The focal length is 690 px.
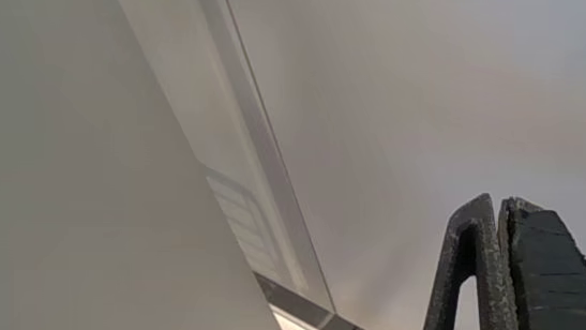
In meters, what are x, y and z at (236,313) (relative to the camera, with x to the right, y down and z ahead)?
(-0.059, 0.158, 0.744)

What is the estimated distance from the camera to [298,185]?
672mm

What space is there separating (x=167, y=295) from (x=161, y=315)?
0.022m

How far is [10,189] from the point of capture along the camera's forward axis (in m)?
0.480

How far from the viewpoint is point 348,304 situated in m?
0.824

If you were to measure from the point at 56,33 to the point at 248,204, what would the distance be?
36.1 centimetres

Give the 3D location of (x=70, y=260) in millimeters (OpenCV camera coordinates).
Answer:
(-159, 72, 542)

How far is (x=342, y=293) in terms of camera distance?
32.06 inches

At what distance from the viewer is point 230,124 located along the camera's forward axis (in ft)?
2.207

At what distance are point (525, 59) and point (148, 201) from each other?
1.084 feet

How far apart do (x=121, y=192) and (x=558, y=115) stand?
13.02 inches

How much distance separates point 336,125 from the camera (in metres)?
0.551

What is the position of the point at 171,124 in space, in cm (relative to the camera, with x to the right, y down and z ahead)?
(-8.9, -2.9, 56.8)

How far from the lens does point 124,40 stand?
50.5 cm

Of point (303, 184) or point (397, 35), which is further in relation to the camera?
point (303, 184)

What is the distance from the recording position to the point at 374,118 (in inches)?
20.05

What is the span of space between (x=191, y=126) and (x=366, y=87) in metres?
0.281

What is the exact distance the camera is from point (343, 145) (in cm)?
56.5

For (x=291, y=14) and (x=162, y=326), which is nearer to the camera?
(x=291, y=14)

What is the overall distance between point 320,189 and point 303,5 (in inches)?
8.59
